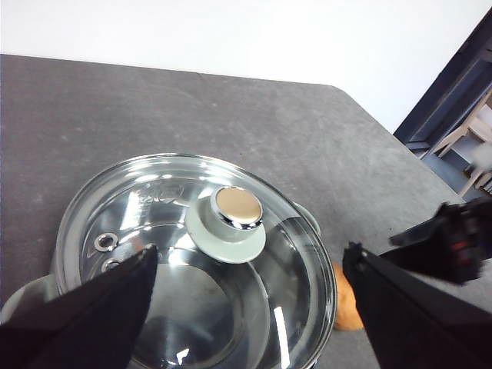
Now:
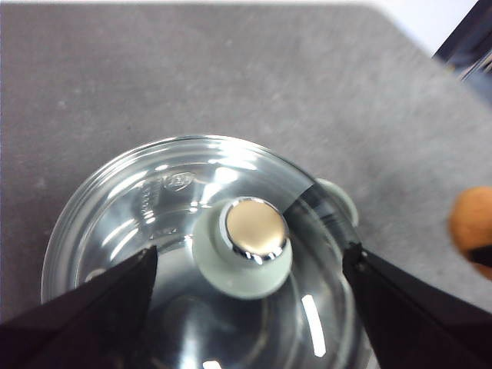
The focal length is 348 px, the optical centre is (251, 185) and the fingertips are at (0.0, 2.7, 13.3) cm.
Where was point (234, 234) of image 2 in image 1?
[223, 208]
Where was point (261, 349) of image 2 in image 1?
[234, 349]
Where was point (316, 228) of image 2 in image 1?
[281, 236]
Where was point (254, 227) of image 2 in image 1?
[238, 205]
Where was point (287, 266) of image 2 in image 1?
[261, 242]
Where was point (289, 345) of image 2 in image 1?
[259, 344]
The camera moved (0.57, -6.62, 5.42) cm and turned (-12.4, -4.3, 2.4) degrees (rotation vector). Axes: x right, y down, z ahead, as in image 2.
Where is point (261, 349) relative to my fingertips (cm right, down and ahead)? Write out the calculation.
Same point in image 1: (234, 349)
Lens distortion: small
Without the rotation = (234, 349) rotated by (12.4, 4.3, -2.4) degrees = (265, 264)
Parallax in y = 264 − 349 = -85 px
Pixels from centre = 264 − 185 = 79 px
Depth = (focal length × move down − pixels from centre × move ahead) / parallax = (348 × (-6.62) − 79 × 5.42) / (-85) = (-2303.76 − 428.18) / (-85) = -2731.94 / (-85) = 32.1 cm
Right of the camera = (x − centre x) × depth / focal length = (261 − 251) × 32.1 / 348 = 0.9 cm
Down from the camera = (y − centre y) × depth / focal length = (349 − 185) × 32.1 / 348 = 15.1 cm
Offset = (right, down, depth) − fingertips = (0.9, 15.1, 32.1) − (0.0, 2.7, 13.3) = (0.9, 12.4, 18.8) cm
Between the fingers? no
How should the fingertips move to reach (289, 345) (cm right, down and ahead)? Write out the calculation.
Same point in image 1: (259, 344)
Lens distortion: small
Without the rotation = (259, 344) rotated by (12.4, 4.3, -2.4) degrees = (289, 260)
Parallax in y = 260 − 345 = -85 px
Pixels from centre = 260 − 185 = 75 px
Depth = (focal length × move down − pixels from centre × move ahead) / parallax = (348 × (-6.62) − 75 × 5.42) / (-85) = (-2303.76 − 406.5) / (-85) = -2710.26 / (-85) = 31.9 cm
Right of the camera = (x − centre x) × depth / focal length = (289 − 251) × 31.9 / 348 = 3.5 cm
Down from the camera = (y − centre y) × depth / focal length = (345 − 185) × 31.9 / 348 = 14.7 cm
Offset = (right, down, depth) − fingertips = (3.5, 14.7, 31.9) − (0.0, 2.7, 13.3) = (3.5, 12.0, 18.6) cm
Between the fingers? no
